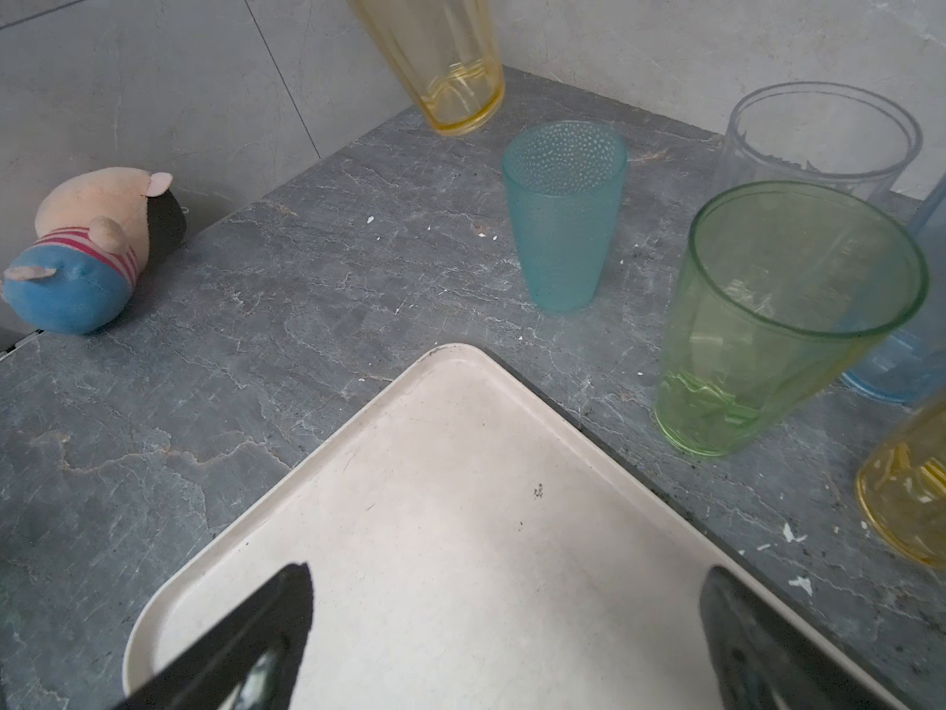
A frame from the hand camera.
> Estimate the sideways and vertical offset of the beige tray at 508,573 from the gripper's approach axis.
left by 0.2 centimeters, down by 12.1 centimeters
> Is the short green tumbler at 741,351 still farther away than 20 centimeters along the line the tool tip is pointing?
no
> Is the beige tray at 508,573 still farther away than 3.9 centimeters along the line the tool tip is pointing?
yes
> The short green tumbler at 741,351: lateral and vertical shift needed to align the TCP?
right by 9.1 centimeters, up by 1.9 centimeters
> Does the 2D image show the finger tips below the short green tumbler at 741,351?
yes
